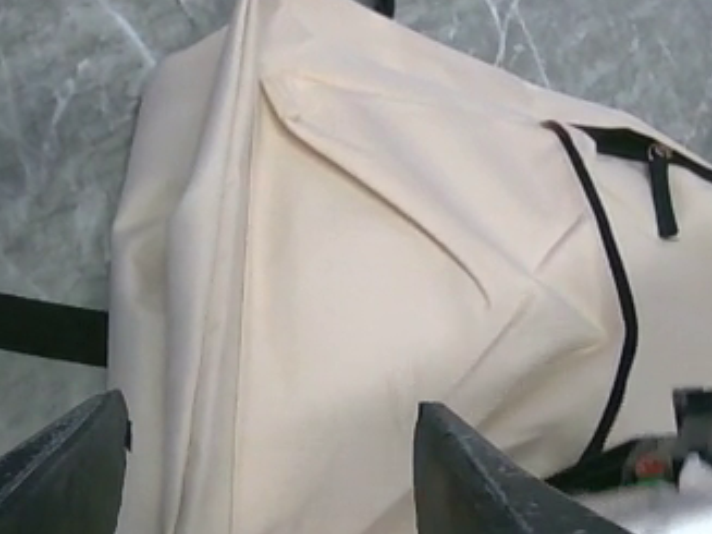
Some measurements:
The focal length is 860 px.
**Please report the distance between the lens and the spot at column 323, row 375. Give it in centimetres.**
33 cm

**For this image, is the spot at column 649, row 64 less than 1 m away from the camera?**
Yep

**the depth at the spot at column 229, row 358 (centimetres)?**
31 cm

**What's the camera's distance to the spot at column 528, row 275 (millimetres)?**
375 mm

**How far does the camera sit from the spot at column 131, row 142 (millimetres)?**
414 mm

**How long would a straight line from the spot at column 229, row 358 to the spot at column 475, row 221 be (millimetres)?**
134 mm

